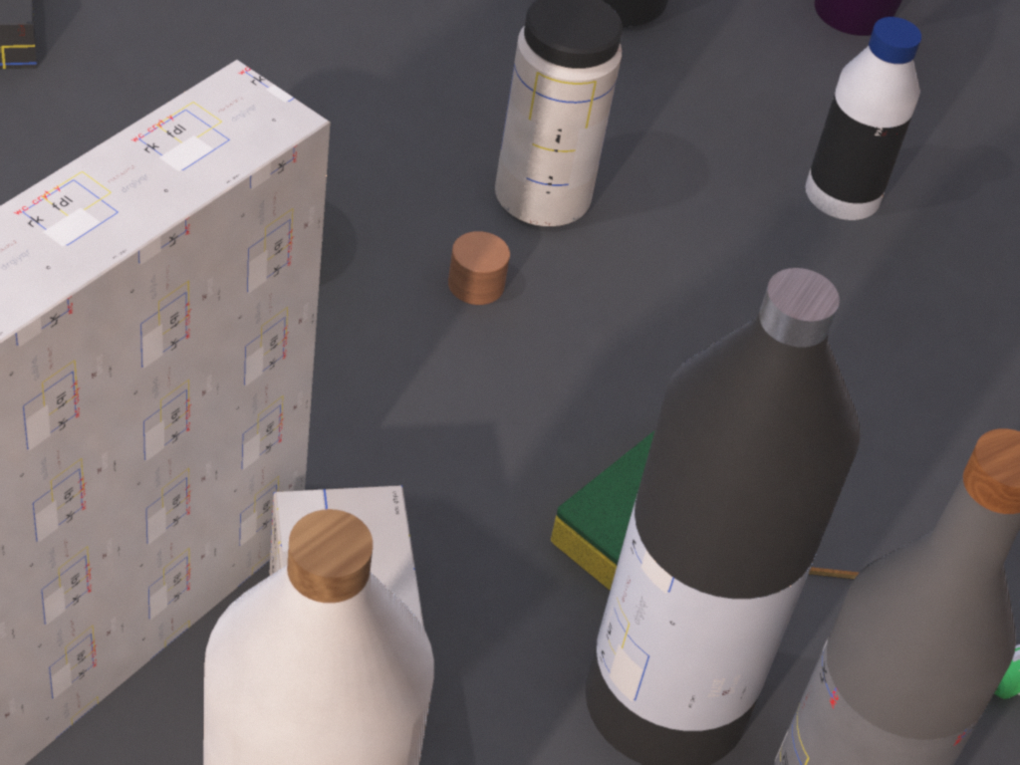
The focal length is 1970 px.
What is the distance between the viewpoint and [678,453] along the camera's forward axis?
33.57 inches

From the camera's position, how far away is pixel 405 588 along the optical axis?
0.980 metres

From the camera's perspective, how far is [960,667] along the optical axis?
83.3 cm

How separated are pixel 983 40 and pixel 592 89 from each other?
1.359ft

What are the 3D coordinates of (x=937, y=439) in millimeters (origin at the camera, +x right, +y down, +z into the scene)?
(258, 35, 1186)

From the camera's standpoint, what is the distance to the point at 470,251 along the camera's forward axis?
1201mm

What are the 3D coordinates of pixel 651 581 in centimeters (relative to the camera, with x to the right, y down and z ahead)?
(6.6, 9.2, 91.5)

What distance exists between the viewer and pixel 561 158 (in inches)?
47.81

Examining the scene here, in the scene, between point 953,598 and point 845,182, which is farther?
point 845,182

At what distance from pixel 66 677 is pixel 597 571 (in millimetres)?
294

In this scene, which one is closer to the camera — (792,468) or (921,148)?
(792,468)

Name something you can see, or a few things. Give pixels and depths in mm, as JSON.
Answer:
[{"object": "jar", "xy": [558, 110], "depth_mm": 1185}, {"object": "cylinder", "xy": [478, 268], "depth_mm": 1192}]

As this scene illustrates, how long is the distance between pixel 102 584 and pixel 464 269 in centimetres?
35.2

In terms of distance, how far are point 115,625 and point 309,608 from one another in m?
0.289

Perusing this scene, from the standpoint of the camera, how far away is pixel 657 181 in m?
1.307

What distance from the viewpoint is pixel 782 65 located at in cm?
140.4

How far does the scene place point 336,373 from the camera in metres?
1.163

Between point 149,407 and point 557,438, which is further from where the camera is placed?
point 557,438
